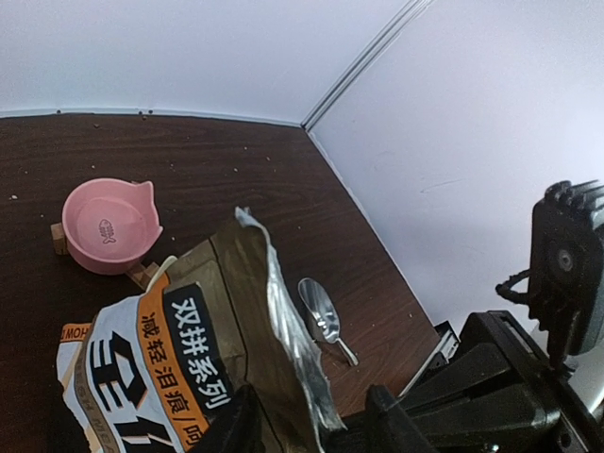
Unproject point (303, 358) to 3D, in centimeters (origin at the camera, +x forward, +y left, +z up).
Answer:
(9.9, 0.2, -4.0)

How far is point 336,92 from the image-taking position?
0.86m

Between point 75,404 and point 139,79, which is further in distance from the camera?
point 139,79

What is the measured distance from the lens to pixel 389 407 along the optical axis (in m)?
0.08

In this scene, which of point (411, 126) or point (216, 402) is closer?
point (216, 402)

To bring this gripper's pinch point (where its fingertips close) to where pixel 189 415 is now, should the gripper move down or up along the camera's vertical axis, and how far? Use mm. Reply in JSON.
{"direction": "down", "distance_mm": 28}

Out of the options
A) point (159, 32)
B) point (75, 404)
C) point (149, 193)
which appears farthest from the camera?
point (159, 32)

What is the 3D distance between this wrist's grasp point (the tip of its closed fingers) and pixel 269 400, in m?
0.02

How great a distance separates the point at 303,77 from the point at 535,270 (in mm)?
790

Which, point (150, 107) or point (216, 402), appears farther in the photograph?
point (150, 107)

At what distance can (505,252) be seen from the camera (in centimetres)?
65.5

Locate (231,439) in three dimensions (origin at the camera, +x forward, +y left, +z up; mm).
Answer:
(63, 18, -48)

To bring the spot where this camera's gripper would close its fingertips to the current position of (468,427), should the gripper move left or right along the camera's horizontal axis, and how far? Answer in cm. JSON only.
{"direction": "right", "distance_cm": 5.5}

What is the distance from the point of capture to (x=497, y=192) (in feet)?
2.13

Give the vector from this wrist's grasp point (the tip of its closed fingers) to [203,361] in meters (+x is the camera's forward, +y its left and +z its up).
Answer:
(0.024, 0.044, 0.002)

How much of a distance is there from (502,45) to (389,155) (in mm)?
420

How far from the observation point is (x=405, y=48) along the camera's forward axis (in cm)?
72.3

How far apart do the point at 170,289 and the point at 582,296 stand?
158 millimetres

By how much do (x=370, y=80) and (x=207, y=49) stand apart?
0.47 metres

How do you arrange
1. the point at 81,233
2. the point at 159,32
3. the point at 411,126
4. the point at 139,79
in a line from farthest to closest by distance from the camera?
the point at 411,126
the point at 139,79
the point at 159,32
the point at 81,233

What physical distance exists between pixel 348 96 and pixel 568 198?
34.54 inches

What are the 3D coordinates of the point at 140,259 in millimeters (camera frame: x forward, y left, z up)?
(355, 210, -29)

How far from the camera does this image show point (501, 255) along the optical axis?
0.66m

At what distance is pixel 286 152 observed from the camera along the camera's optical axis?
775 millimetres

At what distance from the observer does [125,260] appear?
32.8cm

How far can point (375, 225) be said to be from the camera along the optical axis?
2.848 feet

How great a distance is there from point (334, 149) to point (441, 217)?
371mm
